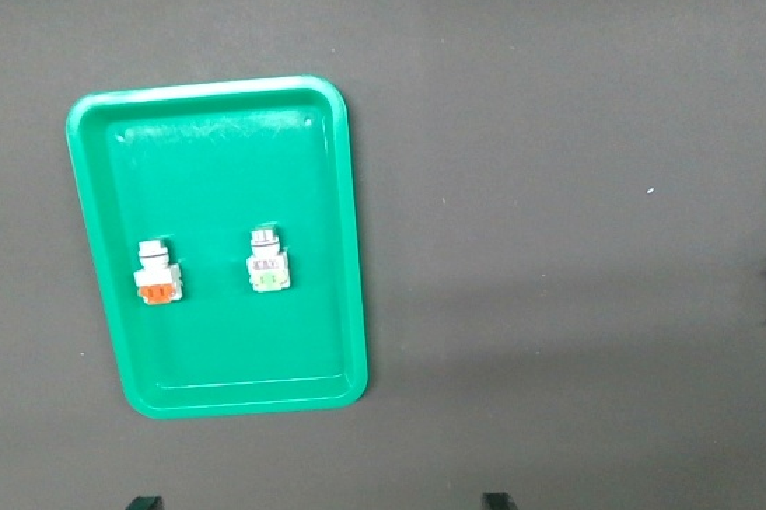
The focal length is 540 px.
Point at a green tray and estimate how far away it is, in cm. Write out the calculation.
Position in the image: (189, 166)
Endpoints: (203, 84), (231, 412)
Span in pixels = sqrt((231 - 203)^2 + (412 - 84)^2) = 329 px
True span ≈ 32.9 cm
Distance = focal length * true span / span in pixels = 540 * 32.9 / 329 = 54.0 cm
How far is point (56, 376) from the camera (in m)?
0.61
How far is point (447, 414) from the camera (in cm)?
62.0
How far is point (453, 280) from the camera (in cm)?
57.2
